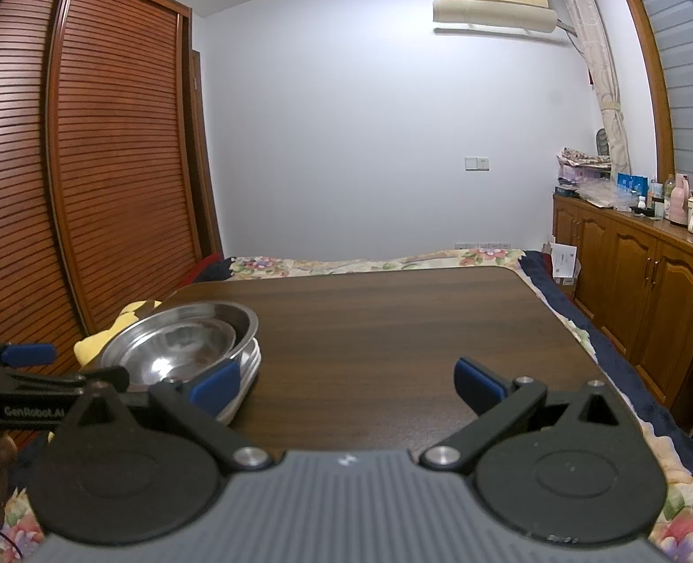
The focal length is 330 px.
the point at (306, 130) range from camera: 206.6cm
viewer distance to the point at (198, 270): 132.3cm
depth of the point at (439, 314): 42.9cm
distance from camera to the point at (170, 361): 30.9cm
